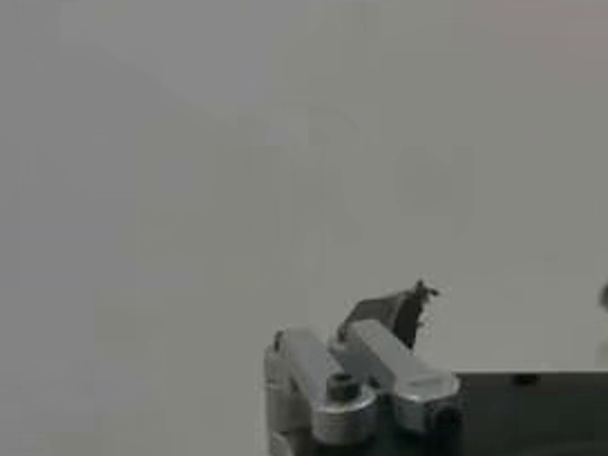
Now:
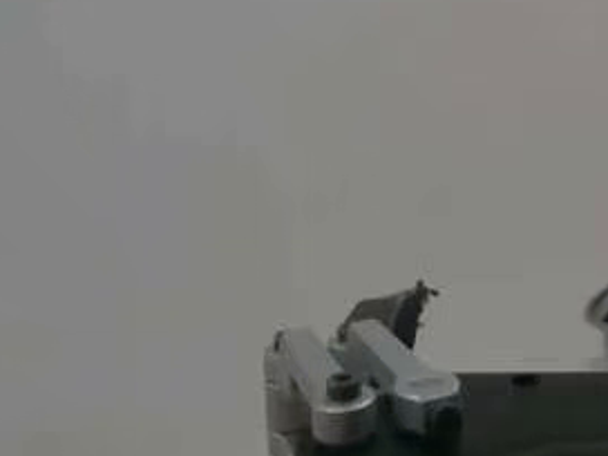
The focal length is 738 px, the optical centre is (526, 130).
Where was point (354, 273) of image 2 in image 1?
[368, 256]
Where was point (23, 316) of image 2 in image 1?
[47, 296]
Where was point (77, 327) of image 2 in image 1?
[99, 307]
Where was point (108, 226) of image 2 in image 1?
[128, 210]
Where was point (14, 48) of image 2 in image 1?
[35, 34]
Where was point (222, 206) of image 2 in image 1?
[239, 191]
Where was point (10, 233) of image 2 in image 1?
[33, 216]
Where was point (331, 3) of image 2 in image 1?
out of view
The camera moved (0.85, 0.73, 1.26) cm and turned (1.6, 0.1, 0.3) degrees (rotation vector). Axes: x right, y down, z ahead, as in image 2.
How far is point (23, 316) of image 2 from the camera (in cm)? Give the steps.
In image 1: (47, 296)
Lens distortion: too large to triangulate
Depth ≈ 62.1 cm
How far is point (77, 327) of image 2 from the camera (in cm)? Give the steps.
In image 1: (99, 307)
Lens distortion: too large to triangulate
Depth ≈ 62.8 cm
